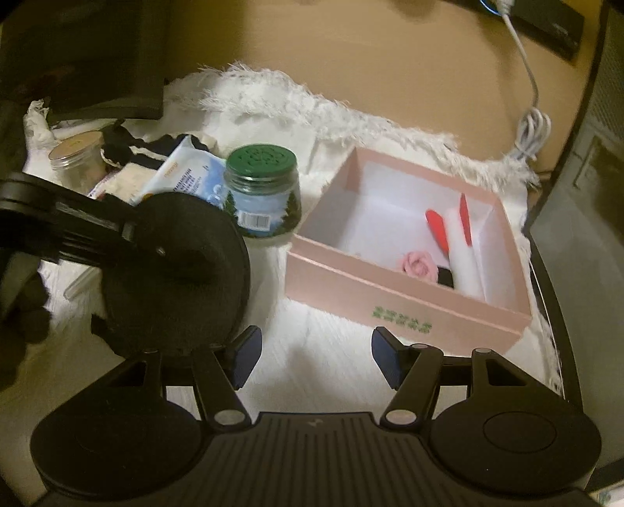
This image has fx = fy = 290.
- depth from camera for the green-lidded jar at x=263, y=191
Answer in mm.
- 245mm
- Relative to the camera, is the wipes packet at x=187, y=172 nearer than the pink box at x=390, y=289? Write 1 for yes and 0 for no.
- 0
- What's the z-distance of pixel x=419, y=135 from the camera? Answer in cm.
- 37.1cm
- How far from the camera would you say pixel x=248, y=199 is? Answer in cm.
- 24.8cm
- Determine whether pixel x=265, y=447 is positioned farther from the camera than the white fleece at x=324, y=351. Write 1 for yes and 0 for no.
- 0
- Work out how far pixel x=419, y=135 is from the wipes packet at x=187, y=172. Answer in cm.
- 31.1cm
